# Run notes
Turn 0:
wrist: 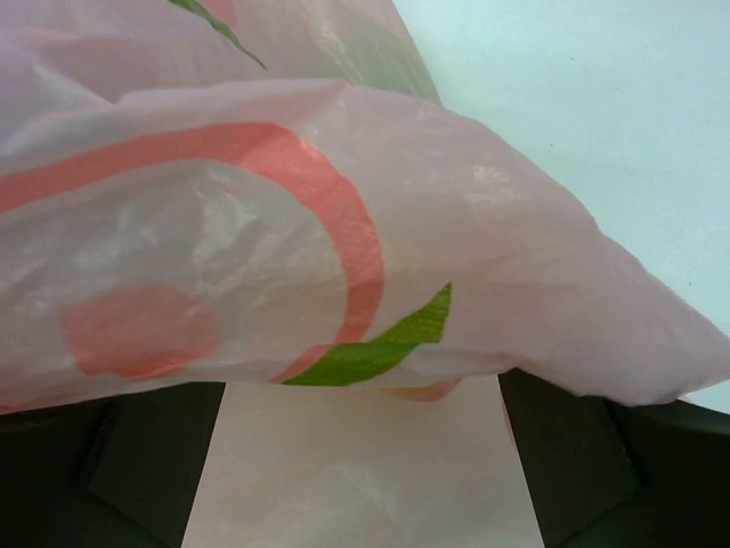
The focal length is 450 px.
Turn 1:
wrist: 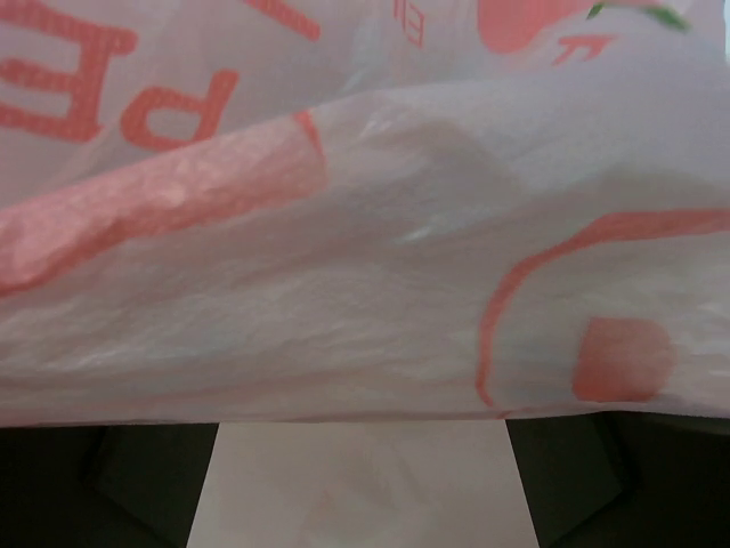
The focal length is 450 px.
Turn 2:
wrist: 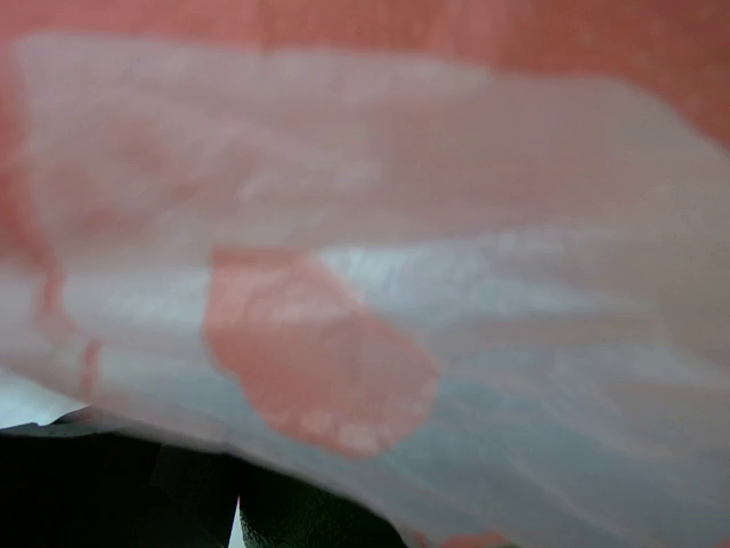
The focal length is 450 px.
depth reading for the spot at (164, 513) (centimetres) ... 7
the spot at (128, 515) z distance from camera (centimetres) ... 6
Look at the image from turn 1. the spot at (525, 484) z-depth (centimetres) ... 12
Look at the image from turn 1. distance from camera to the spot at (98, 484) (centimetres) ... 7
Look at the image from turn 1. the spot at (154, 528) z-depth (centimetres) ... 9
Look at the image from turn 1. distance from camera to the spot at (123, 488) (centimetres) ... 8
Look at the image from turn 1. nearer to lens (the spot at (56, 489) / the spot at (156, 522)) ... spot at (56, 489)
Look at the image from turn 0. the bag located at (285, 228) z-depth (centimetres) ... 8
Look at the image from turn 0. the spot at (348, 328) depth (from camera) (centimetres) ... 8
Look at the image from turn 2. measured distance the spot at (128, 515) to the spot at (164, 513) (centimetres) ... 1
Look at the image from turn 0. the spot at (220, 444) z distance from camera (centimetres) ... 21
